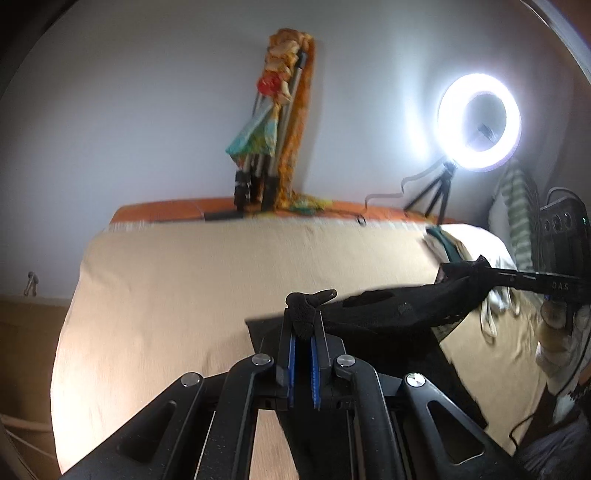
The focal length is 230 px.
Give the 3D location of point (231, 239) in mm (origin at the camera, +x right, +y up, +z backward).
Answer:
(-101, 20, -336)

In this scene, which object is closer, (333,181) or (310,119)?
(310,119)

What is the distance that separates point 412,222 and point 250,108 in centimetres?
46.7

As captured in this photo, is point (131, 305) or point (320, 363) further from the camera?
point (131, 305)

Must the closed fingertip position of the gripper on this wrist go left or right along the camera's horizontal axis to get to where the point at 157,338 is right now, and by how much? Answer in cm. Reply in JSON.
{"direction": "left", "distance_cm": 14.7}

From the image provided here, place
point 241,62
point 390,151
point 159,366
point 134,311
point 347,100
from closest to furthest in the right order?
point 159,366 < point 134,311 < point 241,62 < point 347,100 < point 390,151

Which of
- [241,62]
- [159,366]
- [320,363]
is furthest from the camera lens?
[241,62]

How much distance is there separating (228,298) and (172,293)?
2.77 inches

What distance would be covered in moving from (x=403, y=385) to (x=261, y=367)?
51mm

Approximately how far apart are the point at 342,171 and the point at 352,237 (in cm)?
15.5

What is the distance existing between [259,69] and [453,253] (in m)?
0.50

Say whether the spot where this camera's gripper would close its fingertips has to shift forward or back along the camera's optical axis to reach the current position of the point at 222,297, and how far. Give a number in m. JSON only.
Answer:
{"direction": "forward", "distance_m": 0.126}

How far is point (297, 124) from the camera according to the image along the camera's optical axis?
33.0cm

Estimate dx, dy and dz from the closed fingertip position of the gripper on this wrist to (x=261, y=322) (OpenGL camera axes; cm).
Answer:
(-3.9, -4.3, -11.2)

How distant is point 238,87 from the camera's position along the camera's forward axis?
0.28 m

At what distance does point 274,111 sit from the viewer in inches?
11.24

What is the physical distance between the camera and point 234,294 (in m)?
0.26

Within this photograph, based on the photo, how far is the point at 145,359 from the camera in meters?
0.17

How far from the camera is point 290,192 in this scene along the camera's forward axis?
0.45 meters

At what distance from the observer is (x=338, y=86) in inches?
12.91

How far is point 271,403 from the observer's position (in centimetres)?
6.4

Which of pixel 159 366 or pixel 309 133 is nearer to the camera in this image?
pixel 159 366

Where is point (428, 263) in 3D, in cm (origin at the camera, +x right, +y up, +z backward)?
(26.7, -2.1, -40.8)

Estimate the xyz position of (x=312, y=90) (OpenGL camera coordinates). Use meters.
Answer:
(0.027, 0.283, -0.324)

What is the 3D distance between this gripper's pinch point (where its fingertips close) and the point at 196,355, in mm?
139

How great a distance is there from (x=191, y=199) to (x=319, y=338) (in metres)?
0.41

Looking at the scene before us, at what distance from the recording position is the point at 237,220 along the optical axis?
14.73 inches
